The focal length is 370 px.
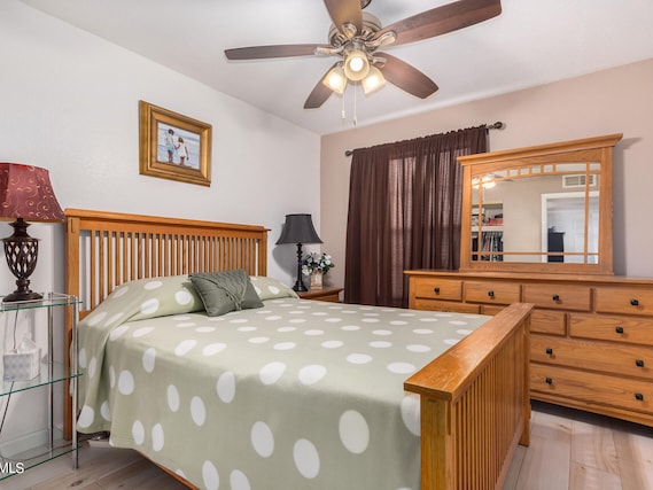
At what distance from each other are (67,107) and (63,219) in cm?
78

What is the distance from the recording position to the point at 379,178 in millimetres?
3616

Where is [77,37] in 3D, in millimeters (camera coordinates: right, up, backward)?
(-1458, 1215, -2077)

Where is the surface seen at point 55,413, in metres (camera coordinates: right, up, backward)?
(-1.51, -0.94, -1.97)

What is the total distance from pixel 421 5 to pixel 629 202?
6.41 feet

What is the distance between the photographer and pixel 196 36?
7.17 ft

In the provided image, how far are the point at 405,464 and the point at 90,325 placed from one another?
170 centimetres

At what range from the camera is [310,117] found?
3582mm

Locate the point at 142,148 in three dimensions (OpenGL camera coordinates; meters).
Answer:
(-1.23, 0.65, -2.40)

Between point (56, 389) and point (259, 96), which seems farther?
point (259, 96)

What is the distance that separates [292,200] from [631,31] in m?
2.72

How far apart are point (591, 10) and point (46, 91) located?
299 cm

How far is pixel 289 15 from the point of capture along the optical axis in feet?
6.48

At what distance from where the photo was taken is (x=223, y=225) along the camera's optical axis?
9.33ft

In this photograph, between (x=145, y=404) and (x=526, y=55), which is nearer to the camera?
(x=145, y=404)

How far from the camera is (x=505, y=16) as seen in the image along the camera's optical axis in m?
2.05

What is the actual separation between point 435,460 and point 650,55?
3065 mm

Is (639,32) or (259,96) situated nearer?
(639,32)

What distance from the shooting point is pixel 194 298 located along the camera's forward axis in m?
2.11

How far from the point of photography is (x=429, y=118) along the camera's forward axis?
11.2ft

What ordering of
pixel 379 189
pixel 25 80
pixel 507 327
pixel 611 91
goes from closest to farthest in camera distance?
pixel 507 327 → pixel 25 80 → pixel 611 91 → pixel 379 189

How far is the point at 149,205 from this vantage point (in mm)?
2473

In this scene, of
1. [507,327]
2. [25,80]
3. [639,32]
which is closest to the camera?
[507,327]
